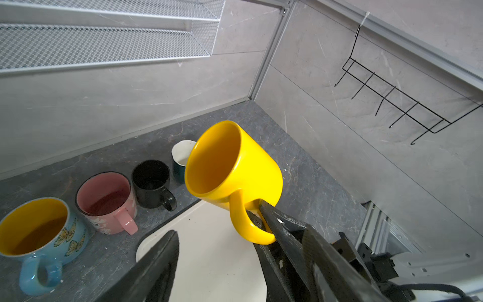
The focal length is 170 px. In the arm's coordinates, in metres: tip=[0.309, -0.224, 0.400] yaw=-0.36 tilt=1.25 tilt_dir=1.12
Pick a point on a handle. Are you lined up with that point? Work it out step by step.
Handle: pixel (255, 235)
Where the gripper would land, going straight down: (190, 300)
Error right in the image ~ 0.024 m
Error up in the image ~ 0.016 m
Image right, in the arm's axes = (cos(yaw), sin(yaw)) = (cos(-0.36), sin(-0.36)) = (0.936, -0.352)
Image up, in the arm's axes = (-sin(yaw), cos(yaw)) = (0.352, 0.936)
Move = error right * image right + error up * image up = 0.024 * (0.936, -0.352) + 0.016 * (0.352, 0.936) = (0.028, 0.007) m
Target = tip + move = (0.309, -0.224) + (0.028, 0.007) = (0.337, -0.217) m
Length of the move = sqrt(0.028**2 + 0.007**2) = 0.029 m
Lined up (within 0.02 m)? 0.029 >= 0.02, so no
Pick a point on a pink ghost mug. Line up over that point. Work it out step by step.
Pink ghost mug: pixel (104, 198)
Where the gripper would land, going straight down: (190, 300)
Error right in the image ~ -0.223 m
Error up in the image ~ 0.156 m
Image right, in the arm's axes = (cos(yaw), sin(yaw)) = (cos(-0.36), sin(-0.36)) = (0.936, -0.352)
Image up, in the arm's axes = (-sin(yaw), cos(yaw)) = (0.352, 0.936)
Move = error right * image right + error up * image up = -0.223 * (0.936, -0.352) + 0.156 * (0.352, 0.936) = (-0.154, 0.225) m
Target = tip + move = (0.309, -0.224) + (-0.154, 0.225) = (0.155, 0.001) m
Length of the move = sqrt((-0.154)**2 + 0.225**2) = 0.273 m
Lined up to begin with (within 0.02 m)? 0.273 >= 0.02, so no
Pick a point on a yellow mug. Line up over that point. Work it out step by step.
Yellow mug: pixel (232, 173)
Where the gripper would land, going straight down: (190, 300)
Error right in the image ~ -0.002 m
Error up in the image ~ 0.054 m
Image right, in the arm's axes = (cos(yaw), sin(yaw)) = (cos(-0.36), sin(-0.36)) = (0.936, -0.352)
Image up, in the arm's axes = (-sin(yaw), cos(yaw)) = (0.352, 0.936)
Move = error right * image right + error up * image up = -0.002 * (0.936, -0.352) + 0.054 * (0.352, 0.936) = (0.017, 0.051) m
Target = tip + move = (0.309, -0.224) + (0.017, 0.051) = (0.326, -0.173) m
Length of the move = sqrt(0.017**2 + 0.051**2) = 0.054 m
Lined up to begin with (within 0.02 m)? 0.054 >= 0.02, so no
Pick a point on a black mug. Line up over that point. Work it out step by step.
Black mug: pixel (150, 176)
Where the gripper would land, going straight down: (190, 300)
Error right in the image ~ -0.152 m
Error up in the image ~ 0.226 m
Image right, in the arm's axes = (cos(yaw), sin(yaw)) = (cos(-0.36), sin(-0.36)) = (0.936, -0.352)
Image up, in the arm's axes = (-sin(yaw), cos(yaw)) = (0.352, 0.936)
Move = error right * image right + error up * image up = -0.152 * (0.936, -0.352) + 0.226 * (0.352, 0.936) = (-0.063, 0.265) m
Target = tip + move = (0.309, -0.224) + (-0.063, 0.265) = (0.246, 0.041) m
Length of the move = sqrt((-0.063)**2 + 0.265**2) = 0.272 m
Lined up to begin with (within 0.02 m)? 0.272 >= 0.02, so no
